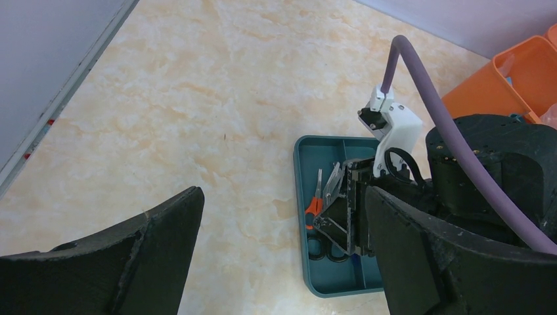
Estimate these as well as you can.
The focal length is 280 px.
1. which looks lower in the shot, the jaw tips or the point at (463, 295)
The point at (463, 295).
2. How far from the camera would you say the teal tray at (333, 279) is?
14.8 inches.
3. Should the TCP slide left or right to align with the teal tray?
Right.
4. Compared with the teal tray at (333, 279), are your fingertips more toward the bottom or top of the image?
Top.
